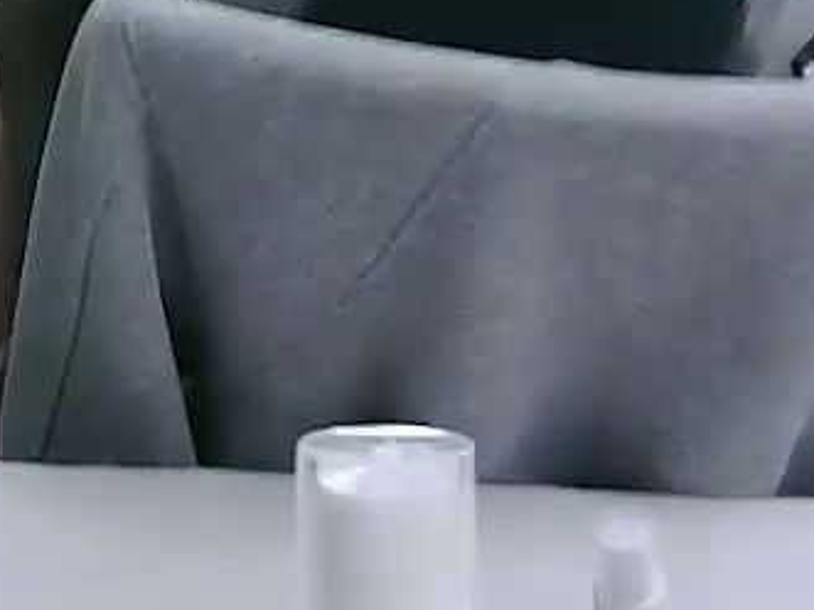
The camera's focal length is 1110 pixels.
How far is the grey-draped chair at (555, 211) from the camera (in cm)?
56.3
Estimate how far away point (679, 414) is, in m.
0.597
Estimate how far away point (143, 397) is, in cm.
61.2
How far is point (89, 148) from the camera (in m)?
0.538
